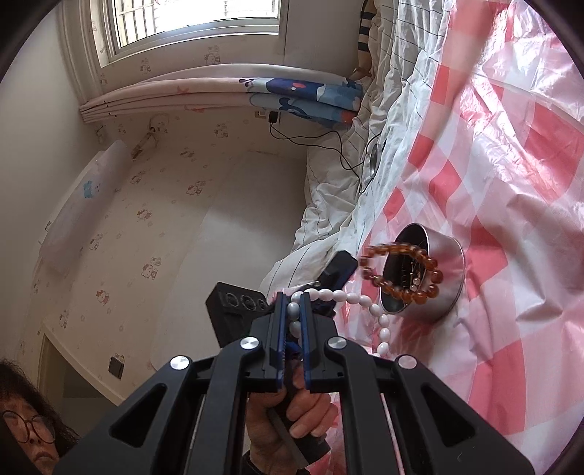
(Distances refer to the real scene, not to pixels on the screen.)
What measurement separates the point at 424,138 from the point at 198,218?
1088 millimetres

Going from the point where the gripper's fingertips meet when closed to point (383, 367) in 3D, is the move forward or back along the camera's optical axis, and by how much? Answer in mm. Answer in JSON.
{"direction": "back", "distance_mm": 60}

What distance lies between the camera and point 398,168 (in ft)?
1.205

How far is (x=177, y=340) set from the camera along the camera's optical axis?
0.808m

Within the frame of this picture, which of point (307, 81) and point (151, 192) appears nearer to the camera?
point (307, 81)

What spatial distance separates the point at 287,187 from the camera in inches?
48.01

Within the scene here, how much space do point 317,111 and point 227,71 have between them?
1.566 ft

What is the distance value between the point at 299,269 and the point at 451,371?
1.764 ft

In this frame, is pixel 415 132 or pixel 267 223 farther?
pixel 267 223

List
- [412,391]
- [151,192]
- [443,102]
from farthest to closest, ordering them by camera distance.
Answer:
[151,192]
[443,102]
[412,391]

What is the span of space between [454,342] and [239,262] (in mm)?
945

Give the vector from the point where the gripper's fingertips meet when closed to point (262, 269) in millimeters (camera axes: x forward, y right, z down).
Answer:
(868, -141, 72)

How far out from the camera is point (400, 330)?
0.798 feet

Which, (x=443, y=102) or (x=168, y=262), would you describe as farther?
(x=168, y=262)

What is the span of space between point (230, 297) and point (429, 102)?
1.184 ft

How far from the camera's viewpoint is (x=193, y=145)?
137.7cm

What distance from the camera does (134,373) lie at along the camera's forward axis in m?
0.705

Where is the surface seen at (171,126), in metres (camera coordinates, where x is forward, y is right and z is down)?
(1.262, -0.871, -0.844)

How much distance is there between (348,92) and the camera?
70.8cm

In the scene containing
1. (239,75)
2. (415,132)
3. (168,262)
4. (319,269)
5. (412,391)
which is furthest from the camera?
(168,262)

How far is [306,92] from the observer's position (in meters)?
0.730

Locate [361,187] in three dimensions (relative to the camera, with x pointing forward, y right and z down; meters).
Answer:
(0.734, 0.233, -0.200)

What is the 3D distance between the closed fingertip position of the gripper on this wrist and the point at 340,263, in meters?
0.085

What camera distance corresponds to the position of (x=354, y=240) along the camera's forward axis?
653mm

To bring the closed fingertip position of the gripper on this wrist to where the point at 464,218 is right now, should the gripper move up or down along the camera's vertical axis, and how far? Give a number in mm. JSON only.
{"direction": "up", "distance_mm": 61}

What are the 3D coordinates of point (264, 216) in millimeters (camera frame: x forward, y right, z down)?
(1127, -145, -144)

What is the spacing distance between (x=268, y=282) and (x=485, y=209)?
60.4 centimetres
